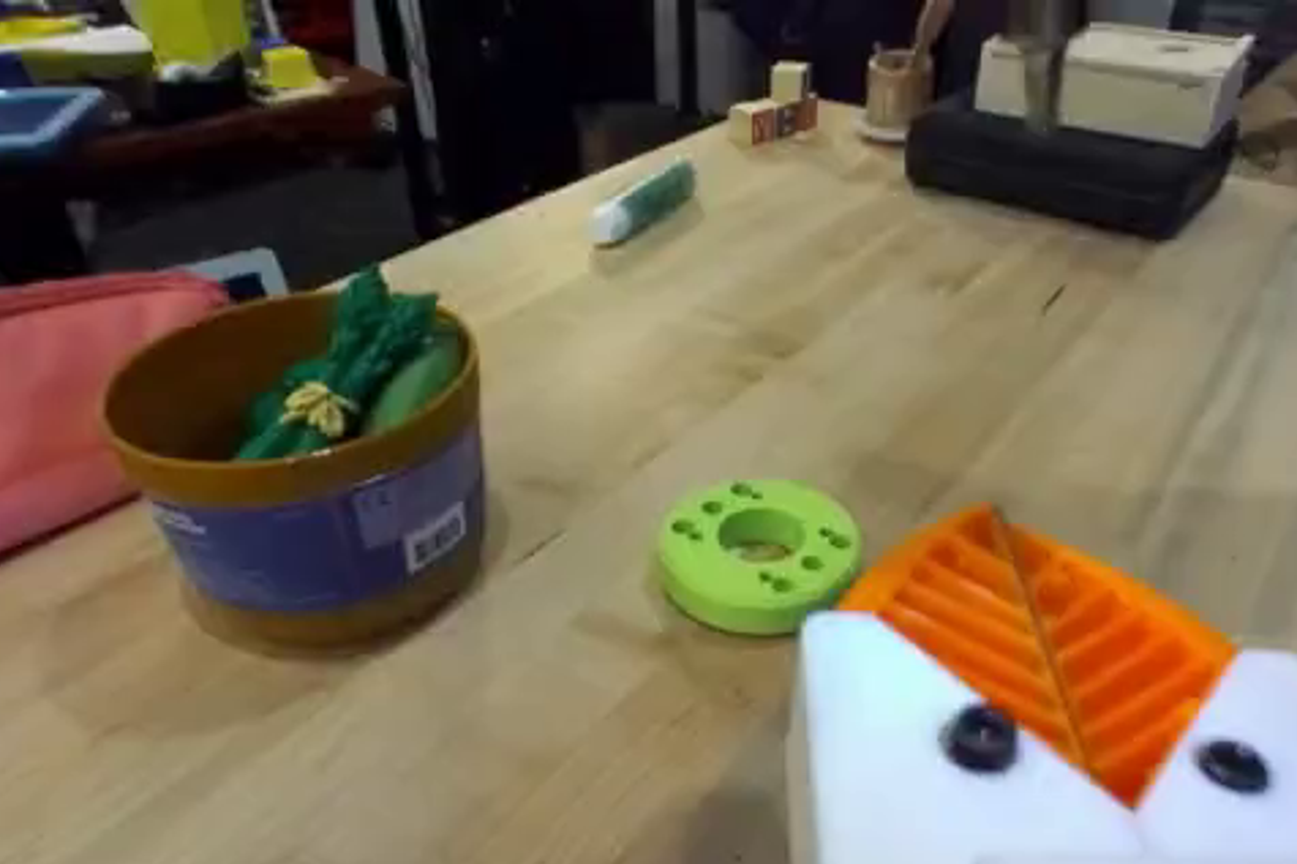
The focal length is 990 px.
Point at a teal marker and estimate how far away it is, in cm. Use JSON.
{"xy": [641, 200], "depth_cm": 75.6}
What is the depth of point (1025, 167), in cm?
78.3
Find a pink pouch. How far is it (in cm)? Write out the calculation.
Position in the image: (1, 410)
Endpoints: (49, 283), (79, 518)
Size in the image = √((79 − 49)² + (518 − 283)²) = 237 px
Actual size ≈ 11.1 cm
Depth = focal length × actual size / size in the image = 990 × 11.1 / 237 = 46.4 cm
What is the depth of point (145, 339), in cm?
48.1
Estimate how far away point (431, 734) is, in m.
0.366
